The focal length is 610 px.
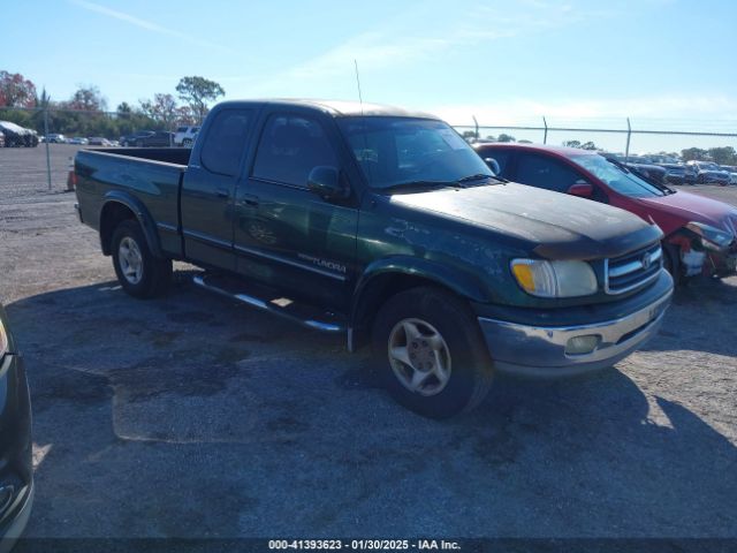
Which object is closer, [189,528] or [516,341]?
[189,528]

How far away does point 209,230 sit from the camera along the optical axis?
17.0 feet

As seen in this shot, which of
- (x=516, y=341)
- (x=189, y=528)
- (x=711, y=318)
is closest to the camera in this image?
(x=189, y=528)

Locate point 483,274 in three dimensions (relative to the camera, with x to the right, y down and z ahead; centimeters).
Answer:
(64, -1, 342)

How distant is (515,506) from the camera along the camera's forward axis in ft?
9.93

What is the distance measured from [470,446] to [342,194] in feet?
5.85

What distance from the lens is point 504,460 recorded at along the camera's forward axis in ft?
11.3

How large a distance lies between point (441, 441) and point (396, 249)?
1.19 m

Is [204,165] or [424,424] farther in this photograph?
[204,165]

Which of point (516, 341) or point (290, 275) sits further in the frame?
point (290, 275)

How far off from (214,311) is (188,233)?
2.98 ft

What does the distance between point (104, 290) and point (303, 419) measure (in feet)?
12.4

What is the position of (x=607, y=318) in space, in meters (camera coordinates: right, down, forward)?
(1.37, 0.24, 3.50)

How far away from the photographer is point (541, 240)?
3398 mm

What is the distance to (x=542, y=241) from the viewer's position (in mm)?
3391

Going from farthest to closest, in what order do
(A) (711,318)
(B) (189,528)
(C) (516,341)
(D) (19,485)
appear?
(A) (711,318)
(C) (516,341)
(B) (189,528)
(D) (19,485)

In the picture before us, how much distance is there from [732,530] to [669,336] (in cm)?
293

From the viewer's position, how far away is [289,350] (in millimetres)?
4953

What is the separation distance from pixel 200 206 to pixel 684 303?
5191 mm

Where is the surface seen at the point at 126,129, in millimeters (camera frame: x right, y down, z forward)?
(-24147, -14626, 60625)

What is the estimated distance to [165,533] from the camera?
9.00ft

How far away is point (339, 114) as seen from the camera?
14.5ft

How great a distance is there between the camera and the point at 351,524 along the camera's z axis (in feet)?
9.33
